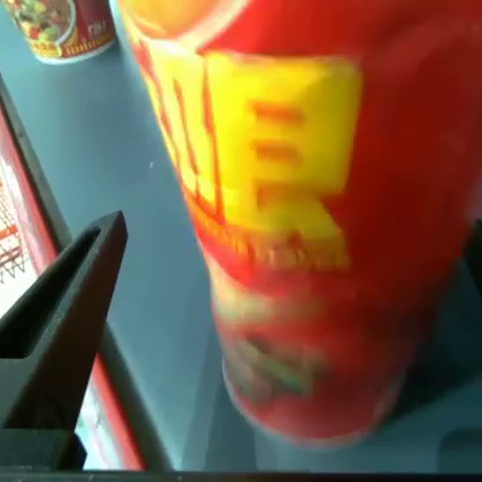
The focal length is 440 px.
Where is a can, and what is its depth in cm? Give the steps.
Pixel: (67, 27)
Endpoints: (22, 32), (114, 32)
Apparent size = 114 - 22 = 92 px
Physical size ≈ 6.5 cm
Distance from the camera = focal length × physical size / apparent size = 440 × 6.5 / 92 = 31.1 cm
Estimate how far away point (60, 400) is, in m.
0.084
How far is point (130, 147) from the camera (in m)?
0.289
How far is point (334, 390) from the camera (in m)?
0.123
